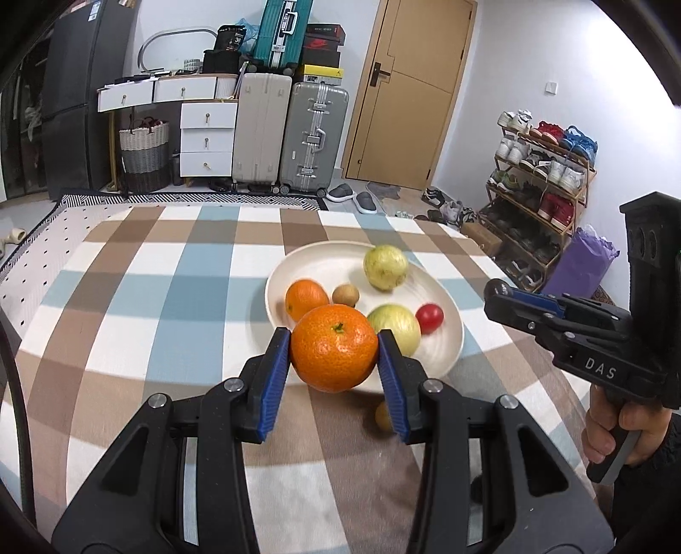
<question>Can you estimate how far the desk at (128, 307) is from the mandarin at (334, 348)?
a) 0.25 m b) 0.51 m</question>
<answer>a)</answer>
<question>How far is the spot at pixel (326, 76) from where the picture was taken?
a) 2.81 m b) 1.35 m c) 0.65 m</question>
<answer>b)</answer>
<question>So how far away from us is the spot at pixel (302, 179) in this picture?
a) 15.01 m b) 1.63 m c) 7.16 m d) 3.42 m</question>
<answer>b)</answer>
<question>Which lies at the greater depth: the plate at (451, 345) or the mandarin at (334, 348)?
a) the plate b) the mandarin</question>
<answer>a)</answer>
